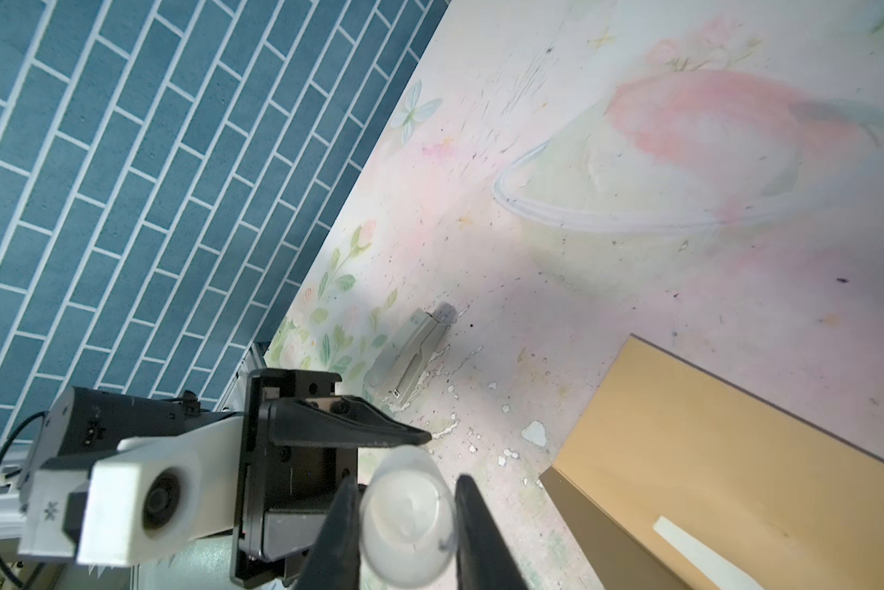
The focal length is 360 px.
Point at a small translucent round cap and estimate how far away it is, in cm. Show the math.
Location: (407, 511)
Edge pixels: (360, 517), (454, 517)
Size in pixels = 454 − 360 = 94 px
Physical size ≈ 2.1 cm
Distance = focal length × physical size / size in pixels = 360 × 2.1 / 94 = 8.0 cm
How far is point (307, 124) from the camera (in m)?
0.63
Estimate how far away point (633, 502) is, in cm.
24.1
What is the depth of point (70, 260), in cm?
53.3
